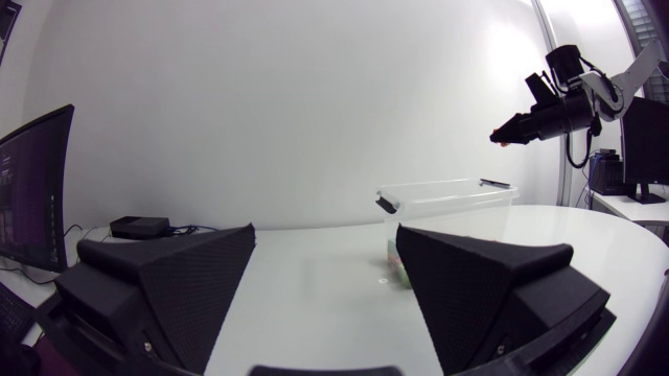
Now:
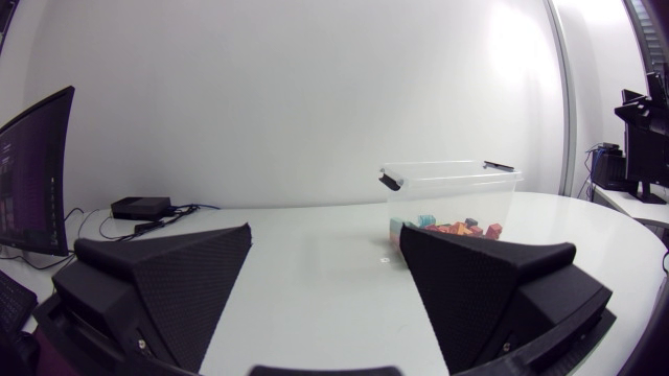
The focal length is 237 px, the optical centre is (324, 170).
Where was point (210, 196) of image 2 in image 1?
[208, 218]
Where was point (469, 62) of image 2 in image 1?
[463, 79]
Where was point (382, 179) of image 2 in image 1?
[378, 201]
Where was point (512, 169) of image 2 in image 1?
[508, 186]
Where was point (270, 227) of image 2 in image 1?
[268, 247]
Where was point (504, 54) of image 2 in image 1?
[497, 70]
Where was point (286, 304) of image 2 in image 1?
[286, 325]
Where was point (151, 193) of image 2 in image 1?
[149, 213]
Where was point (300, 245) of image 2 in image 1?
[298, 267]
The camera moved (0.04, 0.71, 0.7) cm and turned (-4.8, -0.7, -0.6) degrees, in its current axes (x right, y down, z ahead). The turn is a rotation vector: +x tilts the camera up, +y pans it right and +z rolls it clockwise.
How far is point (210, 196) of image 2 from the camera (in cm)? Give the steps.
Match in image 1: (208, 218)
Lens distortion: too large to triangulate
Depth ≈ 79.0 cm
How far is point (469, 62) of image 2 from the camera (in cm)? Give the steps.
Match in image 1: (463, 79)
Lens distortion: too large to triangulate
Depth ≈ 75.6 cm
